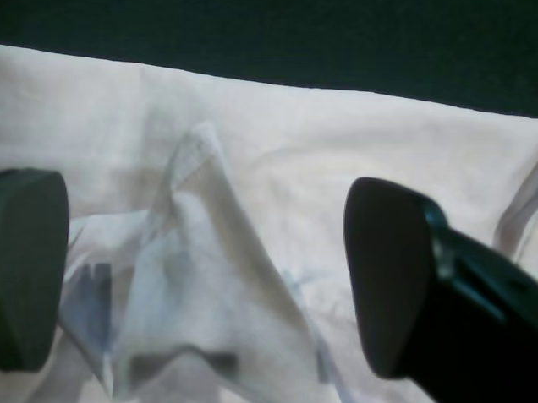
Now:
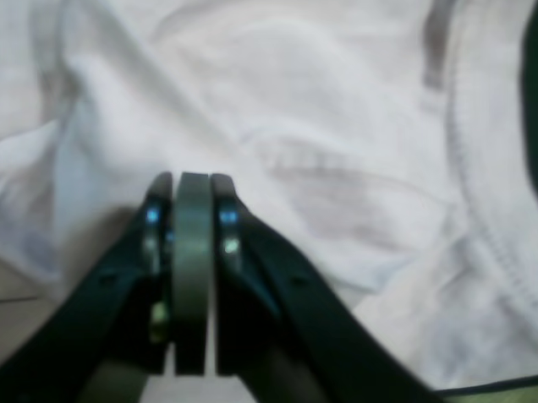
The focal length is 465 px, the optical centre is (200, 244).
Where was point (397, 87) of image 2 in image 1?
hidden
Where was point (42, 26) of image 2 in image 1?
[157, 126]
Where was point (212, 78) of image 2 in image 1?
[293, 213]
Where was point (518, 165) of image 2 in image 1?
out of view
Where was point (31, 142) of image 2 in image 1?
[118, 226]
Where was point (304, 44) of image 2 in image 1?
hidden
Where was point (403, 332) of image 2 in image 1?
out of view
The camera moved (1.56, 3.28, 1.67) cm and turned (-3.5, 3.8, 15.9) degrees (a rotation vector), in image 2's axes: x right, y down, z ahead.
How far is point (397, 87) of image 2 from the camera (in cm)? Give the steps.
Match in image 1: hidden, so can't triangulate
Estimated depth ~ 19.4 cm
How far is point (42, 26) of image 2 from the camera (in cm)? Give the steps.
Match in image 1: (157, 126)
Lens distortion: small
Without the rotation = (157, 126) rotated by (3.5, -3.8, -15.9) degrees = (89, 115)
Shift in y = 115 - 26 = 89 px
Pixels from centre = 115 - 244 = -129 px
Depth = (focal length * move down - pixels from centre * move ahead) / shift = (465 * 3.28 - (-129) * 1.67) / 89 = (1525.2 - (-215.43)) / 89 = 1740.63 / 89 = 19.6 cm
